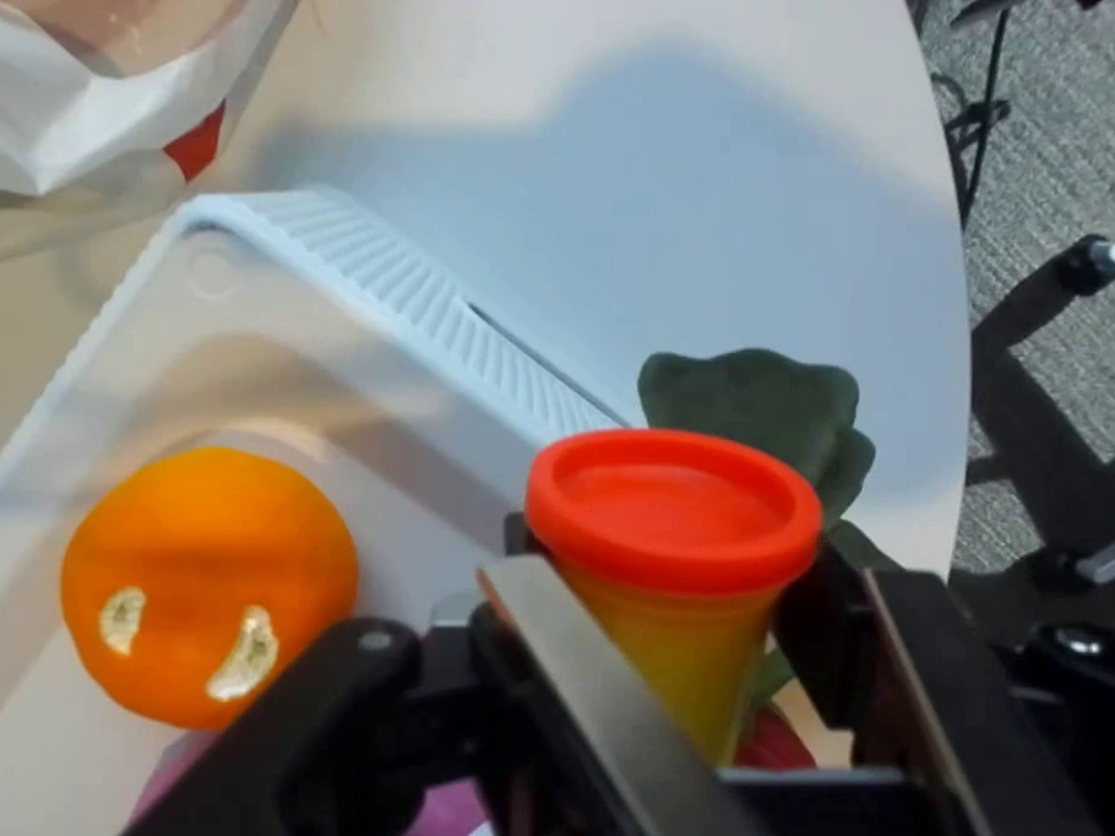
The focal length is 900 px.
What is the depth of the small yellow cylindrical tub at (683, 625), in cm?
14.0
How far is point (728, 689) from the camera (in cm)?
14.5
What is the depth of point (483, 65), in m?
0.389
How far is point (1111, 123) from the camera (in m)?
1.115
